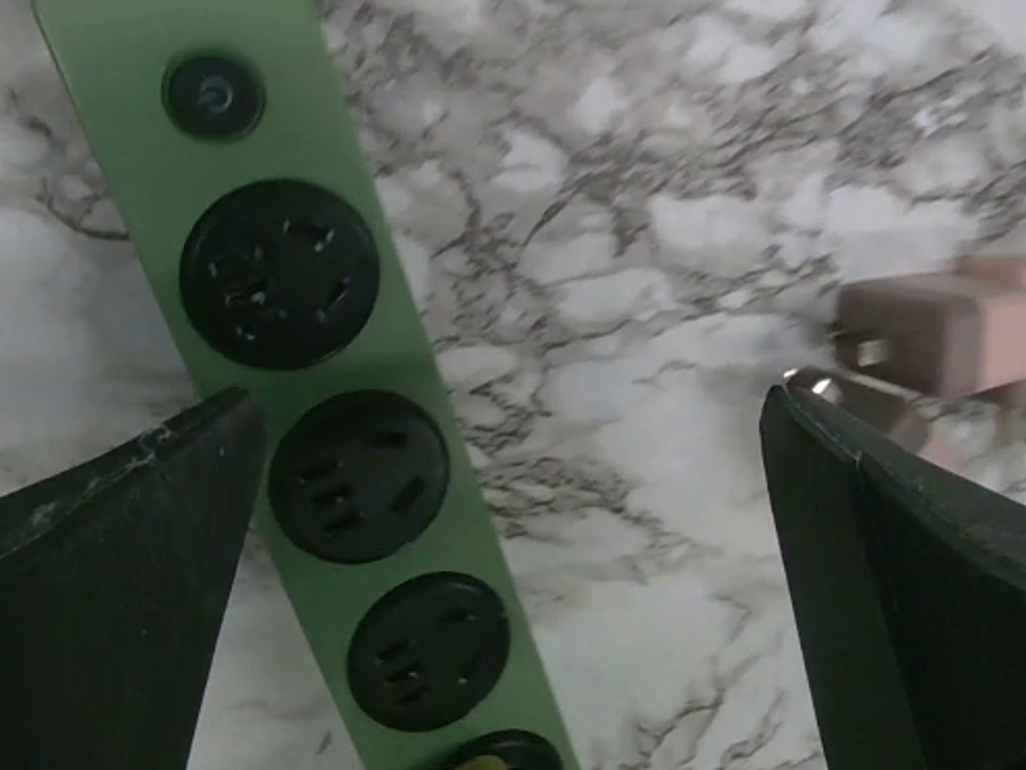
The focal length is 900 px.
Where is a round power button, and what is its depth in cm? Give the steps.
Pixel: (214, 94)
Edge pixels: (164, 96), (263, 96)
Apparent span = 263 - 164 = 99 px
Actual span ~ 1.7 cm
Depth = focal length * actual span / apparent span = 900 * 1.7 / 99 = 15.5 cm
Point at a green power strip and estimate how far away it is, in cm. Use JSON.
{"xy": [176, 17], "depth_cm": 15.7}
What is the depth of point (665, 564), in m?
0.257
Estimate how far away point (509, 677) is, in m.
0.207
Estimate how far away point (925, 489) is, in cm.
9.9
